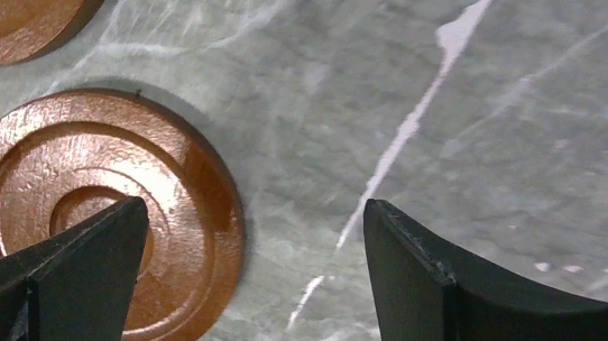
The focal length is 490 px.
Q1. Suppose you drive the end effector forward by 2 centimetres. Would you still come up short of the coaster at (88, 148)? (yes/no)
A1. yes

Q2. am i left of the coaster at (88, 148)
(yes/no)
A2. no

